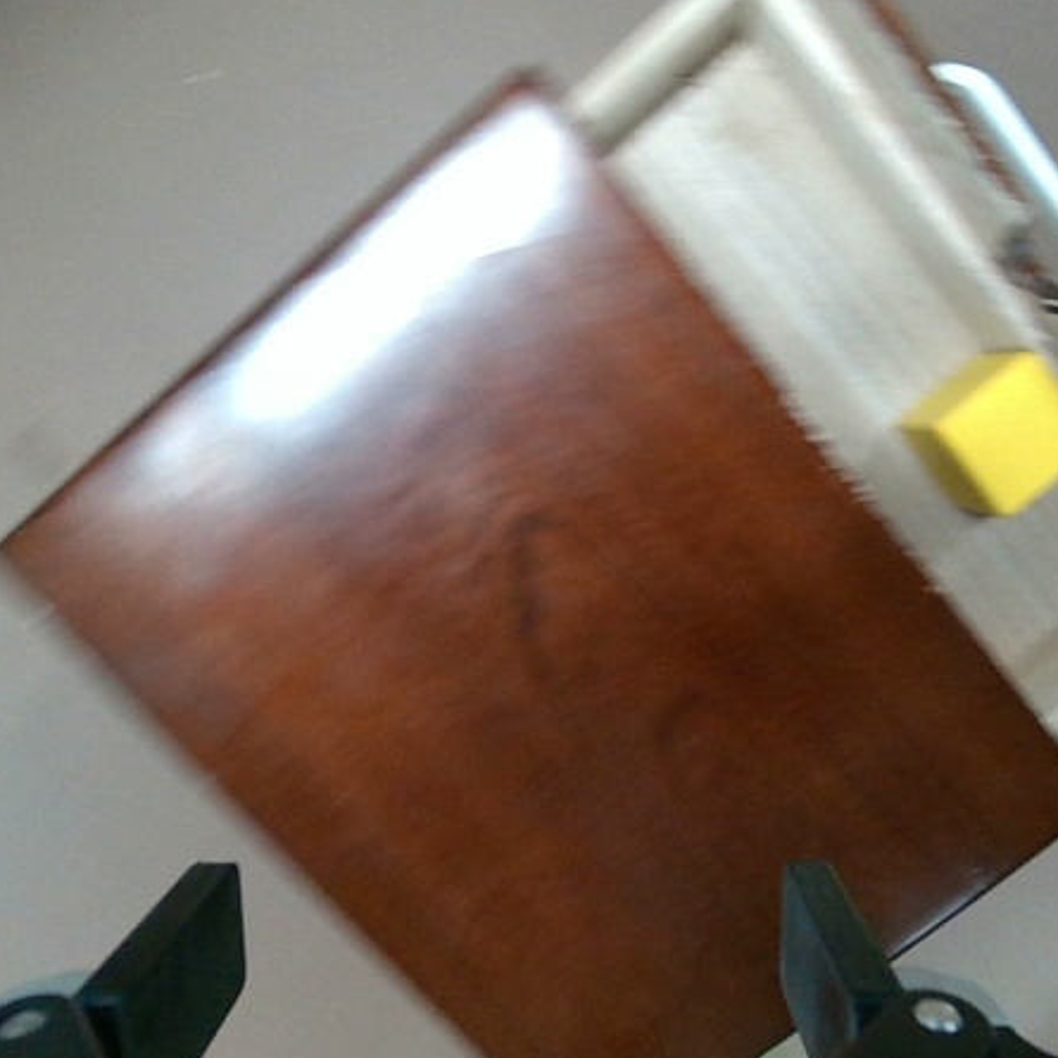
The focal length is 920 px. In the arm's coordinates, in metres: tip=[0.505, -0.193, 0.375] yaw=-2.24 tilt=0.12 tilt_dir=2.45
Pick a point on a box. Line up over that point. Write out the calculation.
Box: pixel (559, 662)
Where the gripper would land: (538, 623)
Gap right in the image ≈ 0.008 m
Gap up in the image ≈ -0.014 m
Image right, in the arm's axes = (cos(yaw), sin(yaw)) = (cos(-2.24), sin(-2.24)) = (-0.620, -0.784)
Image up, in the arm's axes = (-sin(yaw), cos(yaw)) = (0.784, -0.620)
Move = gap right · image right + gap up · image up = 0.008 · (-0.620, -0.784) + (-0.014) · (0.784, -0.620) = (-0.016, 0.002) m
Target = tip + move = (0.505, -0.193) + (-0.016, 0.002) = (0.489, -0.191) m
Distance to move = √((-0.016)² + 0.002²) = 0.016 m
Lined up already (within 0.02 m)? 0.016 < 0.02, so yes
